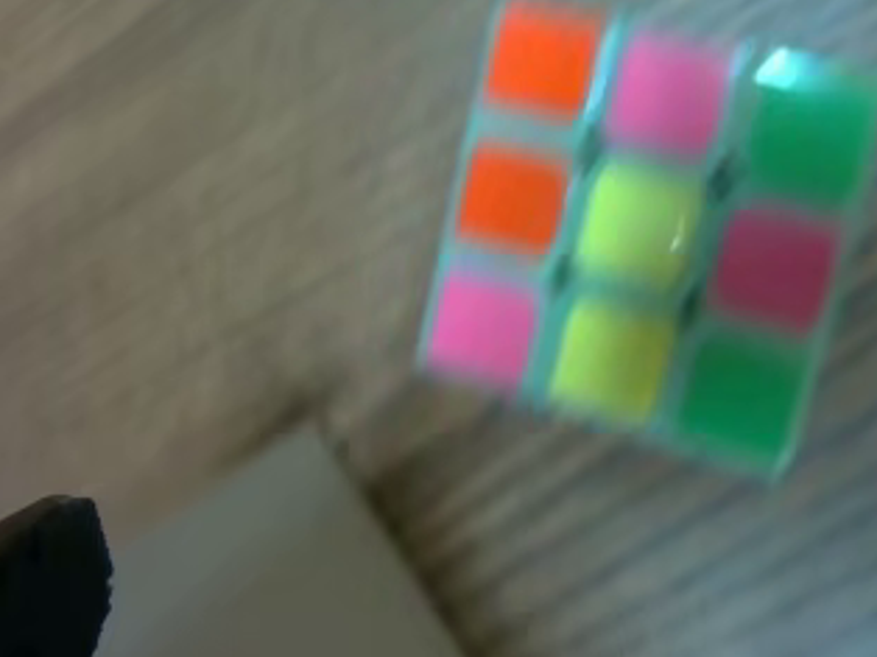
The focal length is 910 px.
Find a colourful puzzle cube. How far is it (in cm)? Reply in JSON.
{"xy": [668, 160], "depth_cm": 12.4}
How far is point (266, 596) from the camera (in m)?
0.156
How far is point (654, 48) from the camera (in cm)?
12.4
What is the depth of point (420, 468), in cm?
19.7
